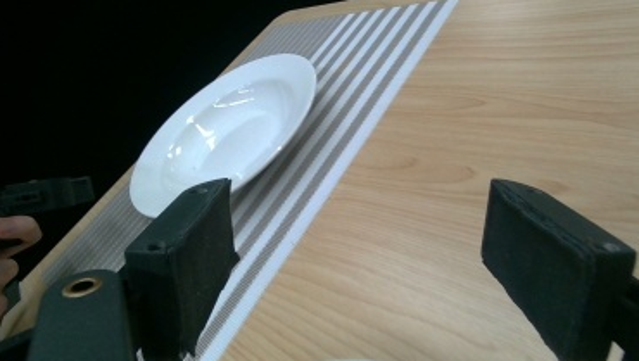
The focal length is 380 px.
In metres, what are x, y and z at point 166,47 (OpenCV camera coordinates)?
(-0.446, -0.389, 1.101)

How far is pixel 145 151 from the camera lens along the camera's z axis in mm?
407

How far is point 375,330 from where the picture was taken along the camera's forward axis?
0.651 ft

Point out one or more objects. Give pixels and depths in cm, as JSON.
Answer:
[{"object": "white deep plate", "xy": [228, 128], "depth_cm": 41.7}]

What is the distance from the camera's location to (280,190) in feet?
1.024

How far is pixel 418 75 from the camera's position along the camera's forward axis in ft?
1.062

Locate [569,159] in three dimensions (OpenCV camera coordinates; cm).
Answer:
(14.0, -1.2, 20.6)

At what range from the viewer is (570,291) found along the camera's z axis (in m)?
0.066

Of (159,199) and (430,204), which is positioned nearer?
(430,204)

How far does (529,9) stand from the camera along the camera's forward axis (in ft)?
1.016

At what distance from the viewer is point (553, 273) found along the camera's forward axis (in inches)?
2.76

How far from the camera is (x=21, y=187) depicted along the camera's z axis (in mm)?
277

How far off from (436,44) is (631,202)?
21.8 cm

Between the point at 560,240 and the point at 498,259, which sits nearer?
the point at 560,240

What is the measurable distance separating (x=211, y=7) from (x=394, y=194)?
1.096 m

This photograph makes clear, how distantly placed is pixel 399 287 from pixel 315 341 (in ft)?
0.185

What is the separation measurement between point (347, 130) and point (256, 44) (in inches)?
12.54
